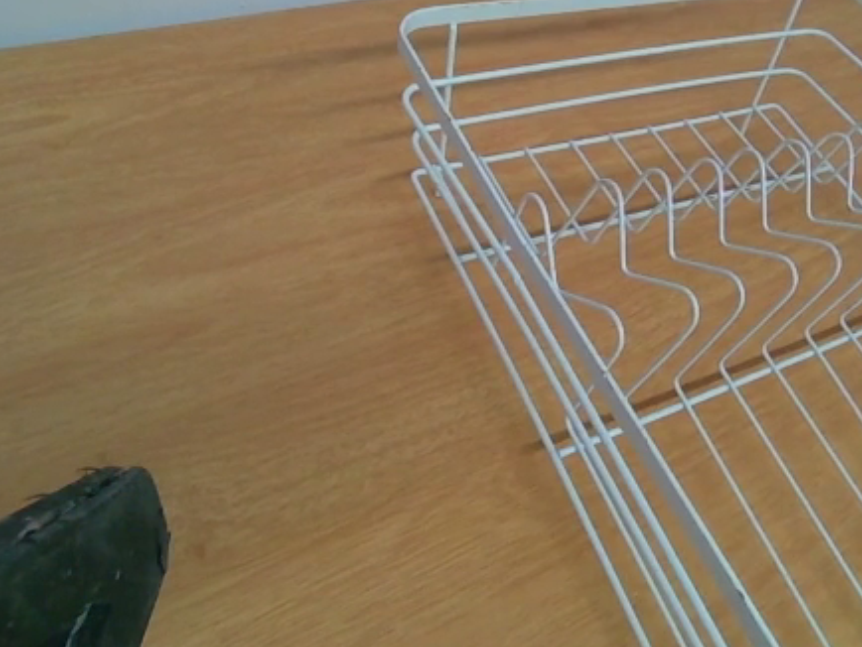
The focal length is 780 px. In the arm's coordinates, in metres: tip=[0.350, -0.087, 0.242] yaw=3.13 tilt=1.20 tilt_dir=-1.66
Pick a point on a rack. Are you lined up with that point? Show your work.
Rack: pixel (759, 294)
Where the gripper would land if lowered vertically: below the picture
Gap right in the picture ≈ 0.187 m
Gap up in the picture ≈ 0.243 m
Picture right, in the arm's axes = (cos(yaw), sin(yaw)) = (cos(3.13), sin(3.13)) = (-1.000, 0.012)
Picture up, in the arm's axes = (-sin(yaw), cos(yaw)) = (-0.012, -1.000)
Move = gap right × picture right + gap up × picture up = 0.187 × (-1.000, 0.012) + 0.243 × (-0.012, -1.000) = (-0.190, -0.241) m
Target = tip + move = (0.350, -0.087) + (-0.190, -0.241) = (0.160, -0.328) m
Distance to move = √((-0.190)² + (-0.241)²) = 0.307 m
Lined up (within 0.02 m)? 0.307 ≥ 0.02, so no
